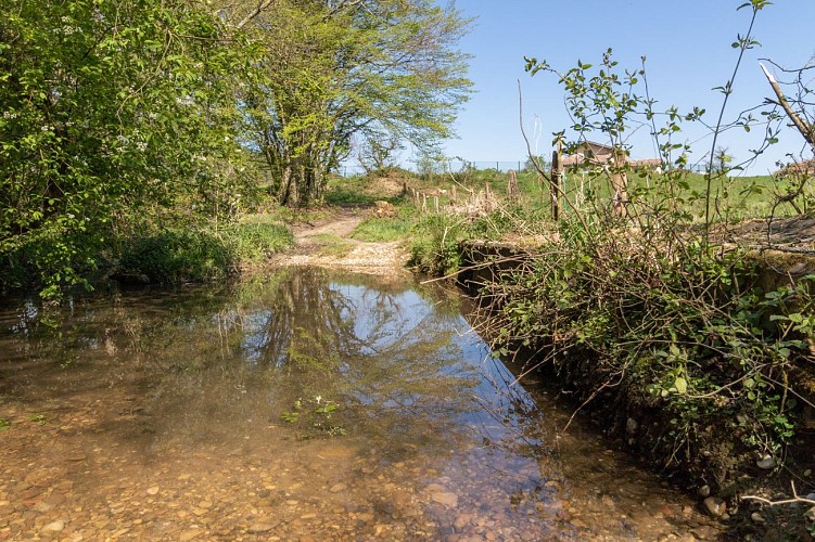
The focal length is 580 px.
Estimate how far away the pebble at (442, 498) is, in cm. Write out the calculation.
Edge pixels: (431, 498), (457, 500)
Real size ≈ 15.9 cm
Size in the image = √((457 − 431)² + (500 − 498)²) = 26 px
Distance = focal length × real size ÷ size in the image = 580 × 15.9 ÷ 26 = 354.7 cm
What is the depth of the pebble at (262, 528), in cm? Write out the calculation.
Edge pixels: (247, 529), (277, 524)
Real size ≈ 16.7 cm
Size in the image = √((277 − 247)² + (529 − 524)²) = 30 px
Distance = focal length × real size ÷ size in the image = 580 × 16.7 ÷ 30 = 322.9 cm
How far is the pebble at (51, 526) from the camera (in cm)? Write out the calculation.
Edge pixels: (41, 530), (65, 523)
Real size ≈ 13.3 cm
Size in the image = √((65 − 41)² + (530 − 523)²) = 25 px
Distance = focal length × real size ÷ size in the image = 580 × 13.3 ÷ 25 = 308.6 cm
